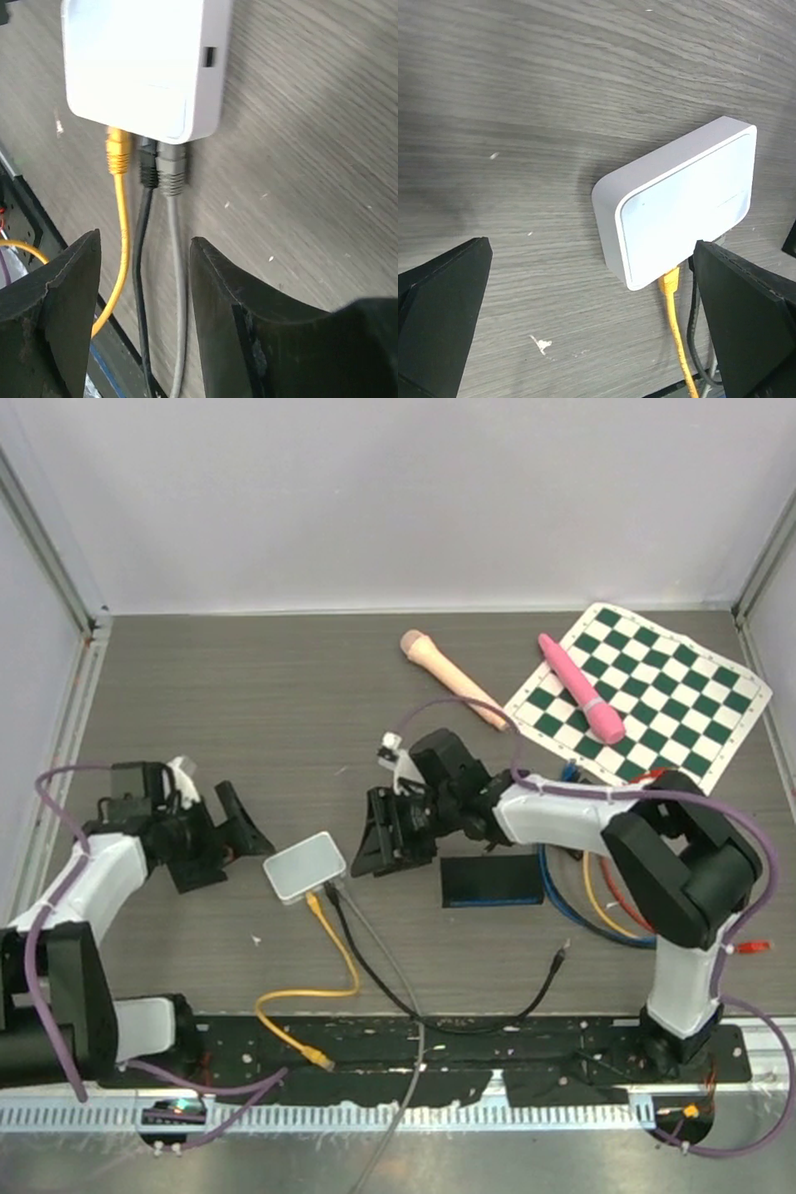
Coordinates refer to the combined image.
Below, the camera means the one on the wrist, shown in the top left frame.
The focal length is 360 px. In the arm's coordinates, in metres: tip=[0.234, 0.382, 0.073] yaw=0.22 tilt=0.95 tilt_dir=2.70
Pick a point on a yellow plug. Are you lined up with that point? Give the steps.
Yellow plug: pixel (117, 153)
Going straight down, the gripper lands at: (229, 204)
Gap right in the picture ≈ -0.073 m
Gap up in the picture ≈ 0.017 m
Picture right, in the arm's axes = (cos(yaw), sin(yaw)) = (cos(0.22), sin(0.22)) = (0.976, 0.218)
Picture up, in the arm's axes = (-sin(yaw), cos(yaw)) = (-0.218, 0.976)
Move = gap right × picture right + gap up × picture up = -0.073 × (0.976, 0.218) + 0.017 × (-0.218, 0.976) = (-0.075, 0.001) m
Goal = tip + move = (0.234, 0.382) + (-0.075, 0.001) = (0.159, 0.383) m
Distance to move = √((-0.075)² + 0.001²) = 0.075 m
Lined up (within 0.02 m)? 0.075 ≥ 0.02, so no
